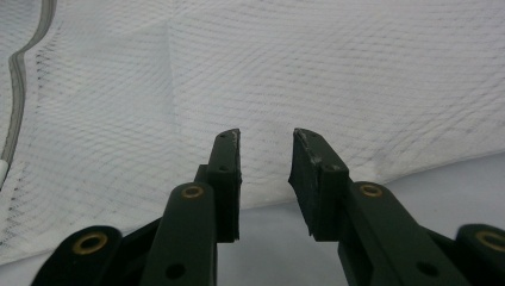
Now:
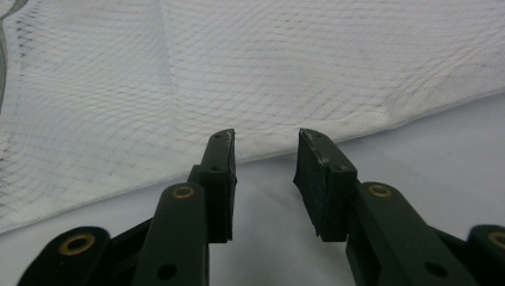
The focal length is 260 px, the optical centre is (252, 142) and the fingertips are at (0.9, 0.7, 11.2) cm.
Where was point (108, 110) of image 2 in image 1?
[115, 150]
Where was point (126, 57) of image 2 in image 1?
[134, 93]
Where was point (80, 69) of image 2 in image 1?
[91, 102]
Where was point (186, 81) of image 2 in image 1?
[189, 121]
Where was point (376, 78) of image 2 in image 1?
[370, 129]
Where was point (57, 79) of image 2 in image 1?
[70, 112]
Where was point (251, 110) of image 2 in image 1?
[248, 156]
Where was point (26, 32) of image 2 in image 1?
[45, 66]
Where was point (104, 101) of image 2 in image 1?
[111, 140]
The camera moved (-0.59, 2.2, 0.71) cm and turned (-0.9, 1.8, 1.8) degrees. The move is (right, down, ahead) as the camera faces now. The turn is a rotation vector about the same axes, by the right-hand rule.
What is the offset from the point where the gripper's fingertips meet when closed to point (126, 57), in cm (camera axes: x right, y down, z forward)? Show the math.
Same point in image 1: (134, 93)
Lens distortion: small
Corrected for the turn = (134, 93) rotated by (0.9, -1.8, -1.8) degrees = (122, 92)
Disparity in y = 92 - 57 = 35 px
Pixels from centre = 92 - 142 = -50 px
Depth = (focal length * move down - pixels from centre * move ahead) / disparity = (260 * 2.2 - (-50) * 0.71) / 35 = (572 - (-35.5)) / 35 = 607.5 / 35 = 17.4 cm
Right of the camera = (x - centre x) * depth / focal length = (126 - 252) * 17.4 / 260 = -8.4 cm
Down from the camera = (y - centre y) * depth / focal length = (57 - 142) * 17.4 / 260 = -5.7 cm
Offset = (right, down, depth) - fingertips = (-8.4, -5.7, 17.4) - (0.9, 0.7, 11.2) = (-9.3, -6.4, 6.2) cm
Between the fingers? no
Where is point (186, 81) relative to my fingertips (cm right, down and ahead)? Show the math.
Same point in image 1: (189, 121)
Lens distortion: small
Corrected for the turn = (189, 121) rotated by (0.9, -1.8, -1.8) degrees = (179, 119)
Disparity in y = 119 - 81 = 38 px
Pixels from centre = 119 - 142 = -23 px
Depth = (focal length * move down - pixels from centre * move ahead) / disparity = (260 * 2.2 - (-23) * 0.71) / 38 = (572 - (-16.33)) / 38 = 588.33 / 38 = 15.5 cm
Right of the camera = (x - centre x) * depth / focal length = (186 - 252) * 15.5 / 260 = -3.9 cm
Down from the camera = (y - centre y) * depth / focal length = (81 - 142) * 15.5 / 260 = -3.6 cm
Offset = (right, down, depth) - fingertips = (-3.9, -3.6, 15.5) - (0.9, 0.7, 11.2) = (-4.8, -4.3, 4.3) cm
Between the fingers? no
